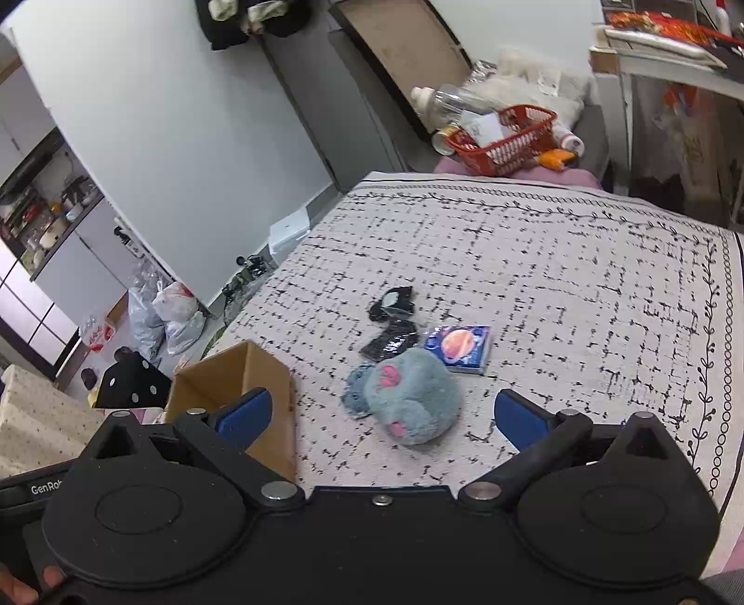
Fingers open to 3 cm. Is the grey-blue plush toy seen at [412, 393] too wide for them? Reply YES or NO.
YES
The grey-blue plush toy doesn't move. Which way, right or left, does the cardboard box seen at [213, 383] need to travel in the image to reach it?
right
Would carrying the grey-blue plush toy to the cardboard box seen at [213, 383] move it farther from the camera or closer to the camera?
farther
